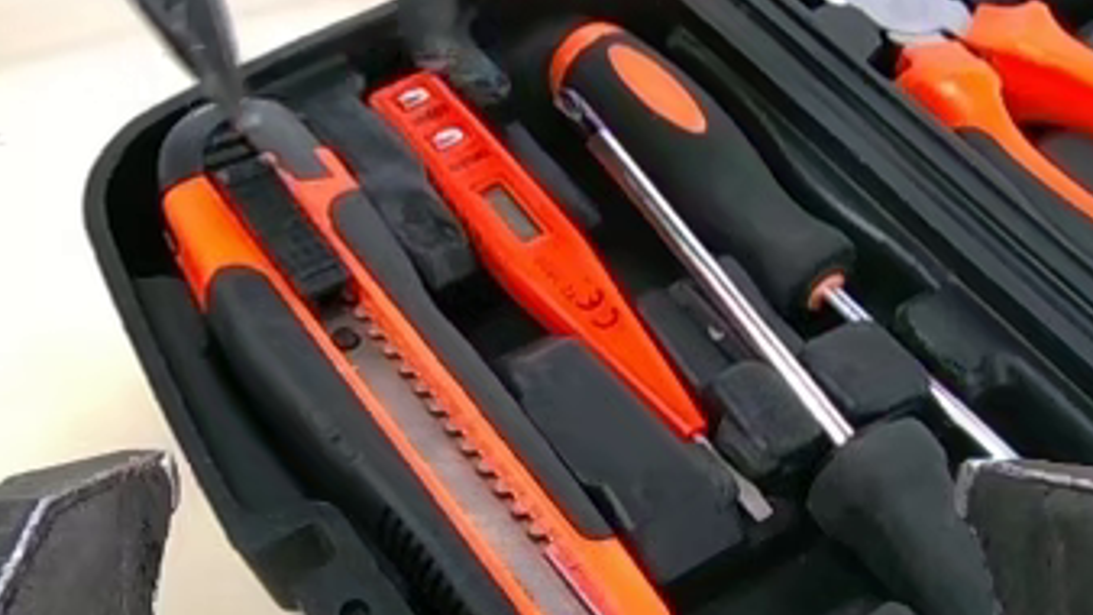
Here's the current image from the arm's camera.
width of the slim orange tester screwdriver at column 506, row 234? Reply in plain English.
The width of the slim orange tester screwdriver at column 506, row 234 is 0.018 m.
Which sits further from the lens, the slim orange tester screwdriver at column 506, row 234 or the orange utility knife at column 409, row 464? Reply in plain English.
Of the orange utility knife at column 409, row 464 and the slim orange tester screwdriver at column 506, row 234, the one sitting further away is the slim orange tester screwdriver.
